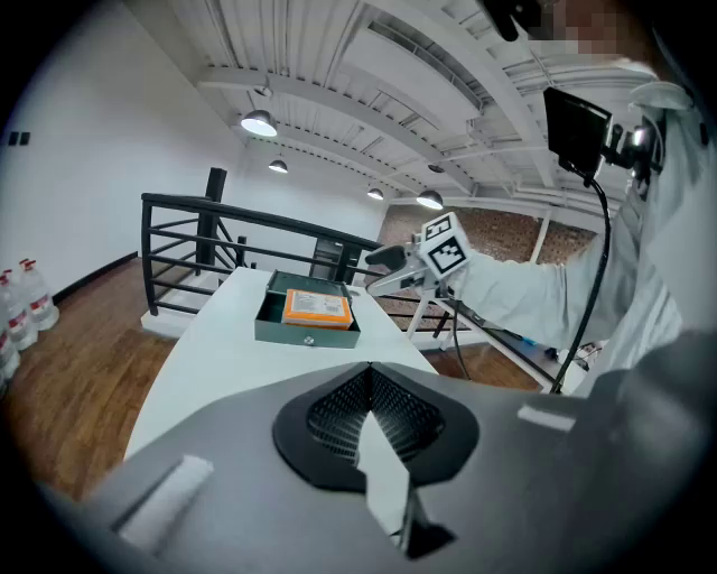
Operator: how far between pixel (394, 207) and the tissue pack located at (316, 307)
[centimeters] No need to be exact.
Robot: 566 cm.
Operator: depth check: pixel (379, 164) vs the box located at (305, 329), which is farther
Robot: Pixel (379, 164).
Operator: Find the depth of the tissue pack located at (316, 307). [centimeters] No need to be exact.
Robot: 38 cm.
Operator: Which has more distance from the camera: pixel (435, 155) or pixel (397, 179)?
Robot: Pixel (397, 179).
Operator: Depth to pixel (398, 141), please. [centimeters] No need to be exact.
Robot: 216 cm.
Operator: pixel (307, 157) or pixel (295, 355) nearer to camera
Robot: Pixel (295, 355).
